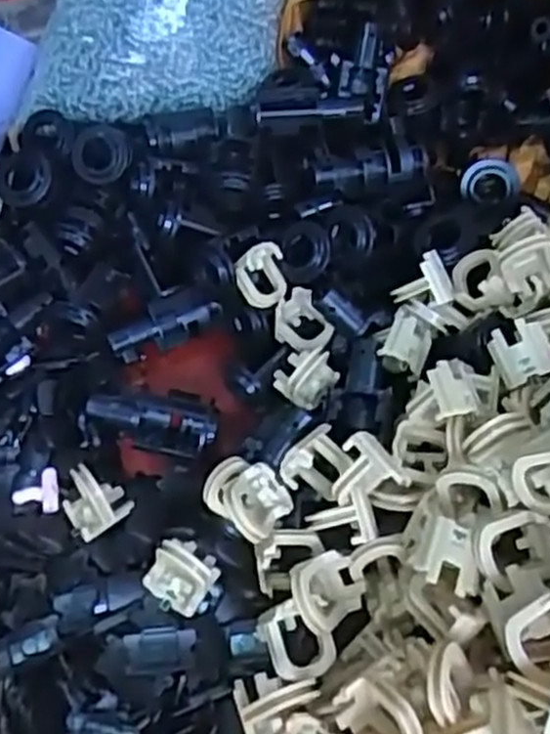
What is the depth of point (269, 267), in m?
0.324
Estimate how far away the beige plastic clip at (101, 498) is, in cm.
28.6
